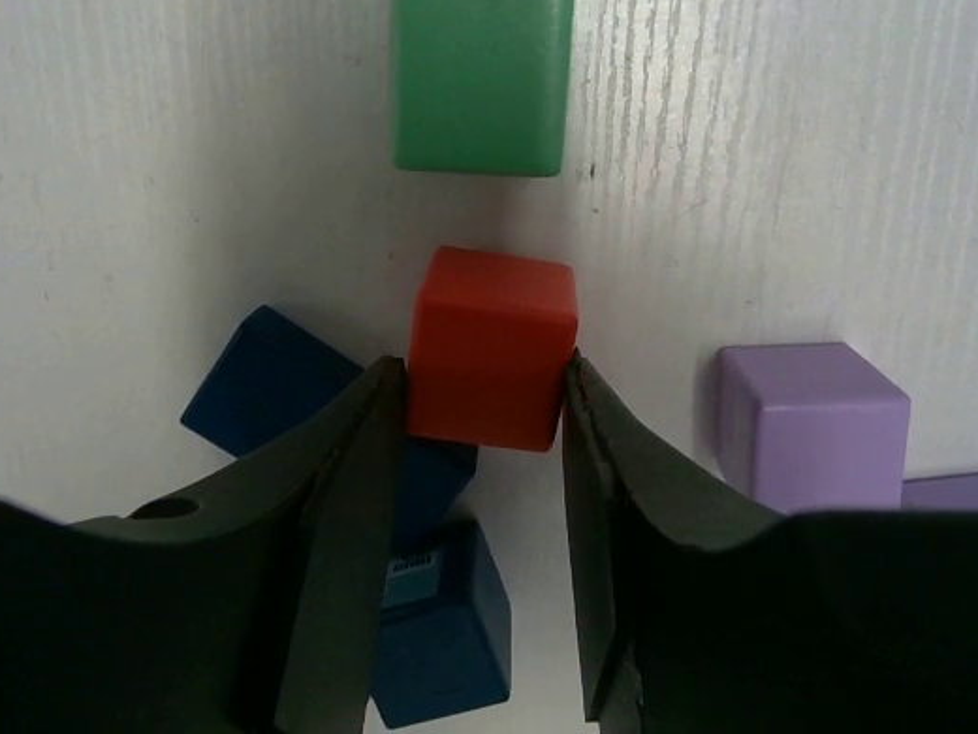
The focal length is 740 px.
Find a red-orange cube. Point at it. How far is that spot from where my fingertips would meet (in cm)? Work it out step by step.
Where the fingertips would meet: at (484, 375), depth: about 14.9 cm
Red-orange cube: at (493, 349), depth: about 13.6 cm
Ahead = object depth - fingertip depth = 13.6 - 14.9 = -1.3 cm
Right of the fingertips: about 0.2 cm
Down from the fingertips: about -0.6 cm
Total distance = sqrt(ahead^2 + right^2 + down^2) = sqrt((-1.3)^2 + 0.2^2 + (-0.6)^2) = 1.4 cm
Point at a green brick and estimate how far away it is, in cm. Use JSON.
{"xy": [488, 0], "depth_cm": 12.0}
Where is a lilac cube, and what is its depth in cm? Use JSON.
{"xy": [813, 424], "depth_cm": 14.1}
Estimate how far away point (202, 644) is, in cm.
5.7
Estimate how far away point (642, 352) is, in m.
0.169
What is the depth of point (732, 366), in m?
0.160
